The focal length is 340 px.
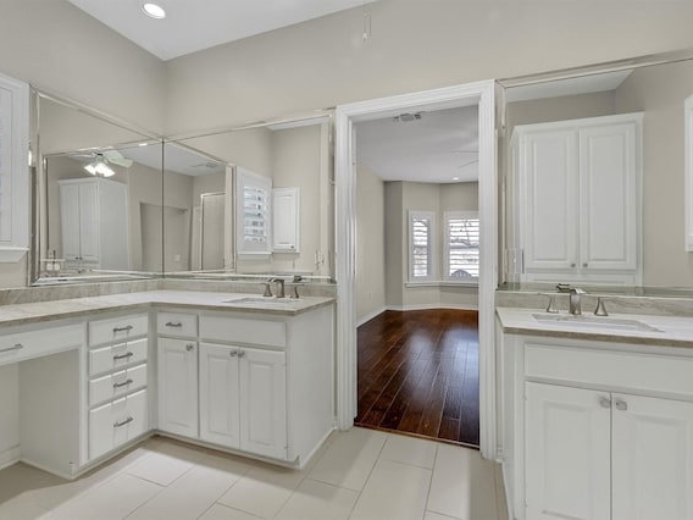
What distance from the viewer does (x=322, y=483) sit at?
5.64ft

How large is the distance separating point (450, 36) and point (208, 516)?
282cm

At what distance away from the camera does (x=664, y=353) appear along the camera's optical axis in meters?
1.18

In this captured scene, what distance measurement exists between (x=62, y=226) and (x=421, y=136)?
12.4 ft

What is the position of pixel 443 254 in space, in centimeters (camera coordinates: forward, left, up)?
(738, -211, 12)

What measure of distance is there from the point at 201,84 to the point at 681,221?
324cm

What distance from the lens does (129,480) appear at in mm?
1716

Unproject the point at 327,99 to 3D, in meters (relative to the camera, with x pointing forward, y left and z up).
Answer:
(2.32, 0.13, 1.10)

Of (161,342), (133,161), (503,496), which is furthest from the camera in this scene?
(133,161)

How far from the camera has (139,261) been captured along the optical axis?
265 cm

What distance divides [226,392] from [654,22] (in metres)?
2.92

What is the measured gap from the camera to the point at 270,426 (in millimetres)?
1790

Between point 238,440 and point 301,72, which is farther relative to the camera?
point 301,72

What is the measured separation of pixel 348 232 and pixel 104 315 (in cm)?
149

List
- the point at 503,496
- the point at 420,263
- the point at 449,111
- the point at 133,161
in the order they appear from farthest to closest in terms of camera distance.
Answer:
1. the point at 420,263
2. the point at 449,111
3. the point at 133,161
4. the point at 503,496

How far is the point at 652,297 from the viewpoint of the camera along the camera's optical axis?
1.69m

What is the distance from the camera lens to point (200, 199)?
275 centimetres

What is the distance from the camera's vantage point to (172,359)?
2.02 m

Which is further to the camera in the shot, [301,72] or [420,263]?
[420,263]

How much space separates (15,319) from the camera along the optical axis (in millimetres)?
1451

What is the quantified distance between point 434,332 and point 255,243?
3.46 meters

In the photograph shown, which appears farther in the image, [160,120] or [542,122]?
[160,120]

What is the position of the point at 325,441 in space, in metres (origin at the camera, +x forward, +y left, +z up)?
(2.12, 0.13, -1.14)
